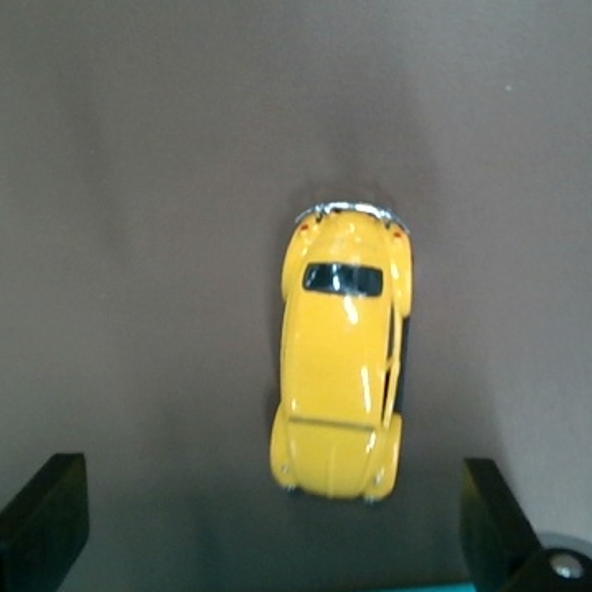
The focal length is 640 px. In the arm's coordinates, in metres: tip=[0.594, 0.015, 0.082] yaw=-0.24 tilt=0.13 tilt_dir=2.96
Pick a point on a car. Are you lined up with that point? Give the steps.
Car: pixel (345, 355)
Where the gripper would land: (307, 401)
Error right in the picture ~ 0.013 m
Error up in the picture ~ 0.017 m
Picture right, in the arm's axes = (cos(yaw), sin(yaw)) = (cos(-0.24), sin(-0.24)) = (0.971, -0.238)
Picture up, in the arm's axes = (-sin(yaw), cos(yaw)) = (0.238, 0.971)
Move = error right * picture right + error up * picture up = 0.013 * (0.971, -0.238) + 0.017 * (0.238, 0.971) = (0.017, 0.013) m
Target = tip + move = (0.594, 0.015) + (0.017, 0.013) = (0.611, 0.028) m
Length of the move = sqrt(0.017**2 + 0.013**2) = 0.021 m
Lined up (within 0.02 m)? 0.021 >= 0.02, so no
